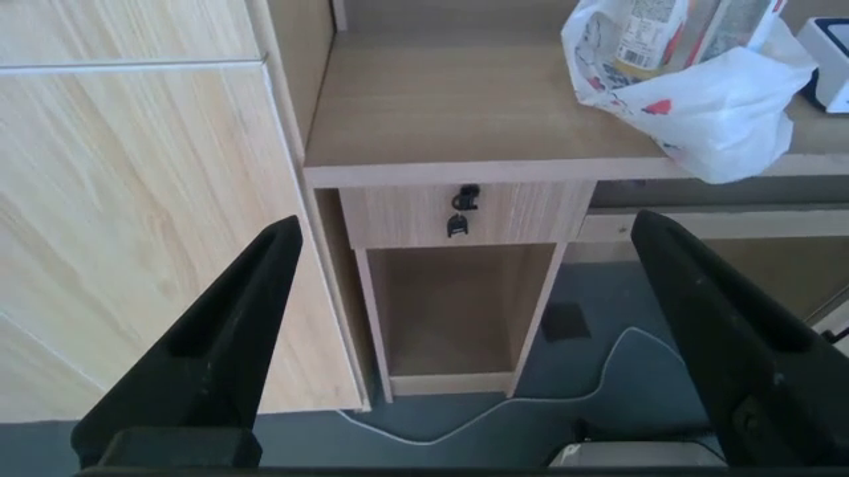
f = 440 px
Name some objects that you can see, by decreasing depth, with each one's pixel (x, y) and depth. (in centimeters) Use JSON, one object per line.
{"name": "wooden drawer cabinet", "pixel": [537, 212], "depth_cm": 53.2}
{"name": "white bottle", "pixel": [653, 29], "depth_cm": 51.9}
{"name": "light wood cabinet", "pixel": [125, 192], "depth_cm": 45.7}
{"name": "white plastic bag", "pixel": [723, 118], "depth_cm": 39.9}

